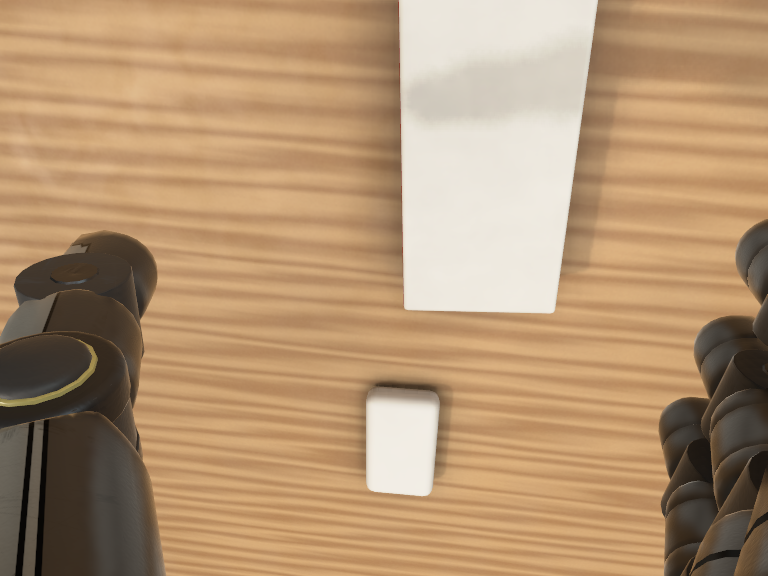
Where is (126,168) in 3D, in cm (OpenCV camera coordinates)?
(-16.7, -7.7, 34.6)

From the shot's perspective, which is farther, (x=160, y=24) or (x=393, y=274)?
(x=393, y=274)

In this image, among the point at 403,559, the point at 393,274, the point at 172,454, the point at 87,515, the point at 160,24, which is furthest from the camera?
the point at 403,559

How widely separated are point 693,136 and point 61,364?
1.074 ft

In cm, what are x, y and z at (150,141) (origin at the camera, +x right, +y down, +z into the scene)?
(-14.7, -9.2, 33.5)

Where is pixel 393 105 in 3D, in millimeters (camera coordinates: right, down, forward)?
(6, -106, 311)

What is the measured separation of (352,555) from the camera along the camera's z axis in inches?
20.08

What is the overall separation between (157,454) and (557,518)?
0.352 metres

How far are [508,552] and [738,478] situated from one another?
437 mm

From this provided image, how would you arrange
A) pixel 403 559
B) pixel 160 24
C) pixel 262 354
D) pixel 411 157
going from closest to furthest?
pixel 411 157 < pixel 160 24 < pixel 262 354 < pixel 403 559

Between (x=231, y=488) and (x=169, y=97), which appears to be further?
(x=231, y=488)

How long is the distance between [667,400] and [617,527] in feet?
0.460

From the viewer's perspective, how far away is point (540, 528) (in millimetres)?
467

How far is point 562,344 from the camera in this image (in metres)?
0.376

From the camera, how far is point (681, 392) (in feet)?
1.264

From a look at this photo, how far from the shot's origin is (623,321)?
363 millimetres

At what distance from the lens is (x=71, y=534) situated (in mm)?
70

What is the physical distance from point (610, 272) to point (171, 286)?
303 millimetres

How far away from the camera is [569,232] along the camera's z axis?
337mm

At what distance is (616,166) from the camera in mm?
315

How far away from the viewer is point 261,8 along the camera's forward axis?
0.293 m

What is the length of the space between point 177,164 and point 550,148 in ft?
0.746

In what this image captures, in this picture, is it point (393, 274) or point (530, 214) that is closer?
point (530, 214)
